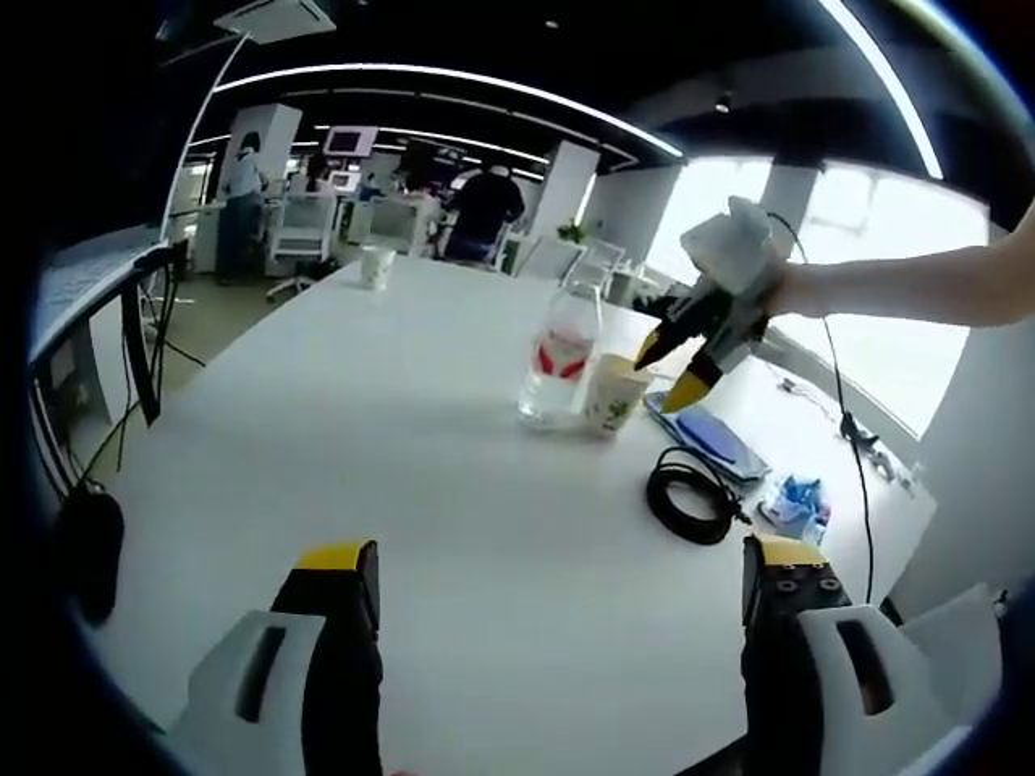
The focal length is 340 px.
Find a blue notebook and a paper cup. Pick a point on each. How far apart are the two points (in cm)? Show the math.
Blue notebook: pixel (691, 427), depth: about 45.9 cm
Paper cup: pixel (616, 388), depth: about 35.3 cm
Offset in the image plane: about 14.2 cm
Depth offset = 45.9 - 35.3 = 10.6 cm
Distance = sqrt(offset in the image plane^2 + depth offset^2) = sqrt(14.2^2 + 10.6^2) = 17.7 cm
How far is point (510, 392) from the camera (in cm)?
41.4
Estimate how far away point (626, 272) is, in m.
3.372
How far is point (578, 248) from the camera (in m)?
2.153
